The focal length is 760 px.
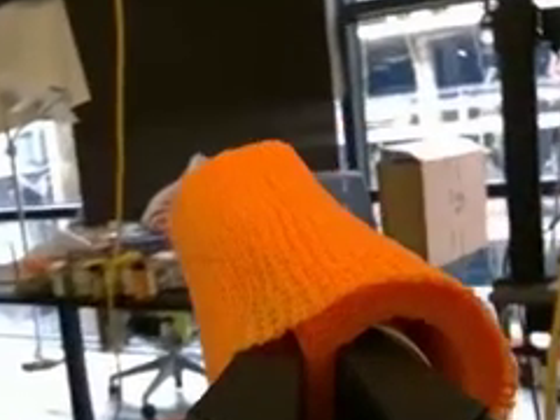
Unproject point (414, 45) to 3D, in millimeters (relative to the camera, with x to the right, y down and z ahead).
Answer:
(611, -756, 3558)

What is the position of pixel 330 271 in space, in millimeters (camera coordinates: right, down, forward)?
(6, 8, 100)

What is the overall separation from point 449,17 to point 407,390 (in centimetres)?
360.2

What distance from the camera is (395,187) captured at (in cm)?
241.7

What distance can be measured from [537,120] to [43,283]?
6.391 feet

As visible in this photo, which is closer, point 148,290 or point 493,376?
point 493,376

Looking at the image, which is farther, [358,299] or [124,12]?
[124,12]

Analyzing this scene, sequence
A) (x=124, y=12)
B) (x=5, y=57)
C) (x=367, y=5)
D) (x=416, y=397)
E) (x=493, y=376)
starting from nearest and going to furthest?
(x=416, y=397) < (x=493, y=376) < (x=367, y=5) < (x=124, y=12) < (x=5, y=57)

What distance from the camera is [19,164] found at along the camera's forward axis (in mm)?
4673

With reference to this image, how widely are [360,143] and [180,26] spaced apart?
114.4cm

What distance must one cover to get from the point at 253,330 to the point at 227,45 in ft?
12.669

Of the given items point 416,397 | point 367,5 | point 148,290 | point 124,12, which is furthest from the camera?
point 124,12

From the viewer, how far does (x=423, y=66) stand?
355.4 cm

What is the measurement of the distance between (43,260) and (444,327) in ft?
8.912

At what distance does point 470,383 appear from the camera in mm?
103

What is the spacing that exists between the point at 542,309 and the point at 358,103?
2.676 m

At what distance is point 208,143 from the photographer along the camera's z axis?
3.943m

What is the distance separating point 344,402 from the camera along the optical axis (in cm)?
8.7

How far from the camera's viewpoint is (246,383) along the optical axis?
0.082 metres

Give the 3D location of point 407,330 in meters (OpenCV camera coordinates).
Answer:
(0.017, 0.016, 0.103)

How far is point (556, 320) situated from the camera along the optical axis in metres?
1.012

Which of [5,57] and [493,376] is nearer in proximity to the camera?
[493,376]

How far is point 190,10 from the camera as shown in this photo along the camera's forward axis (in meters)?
3.923
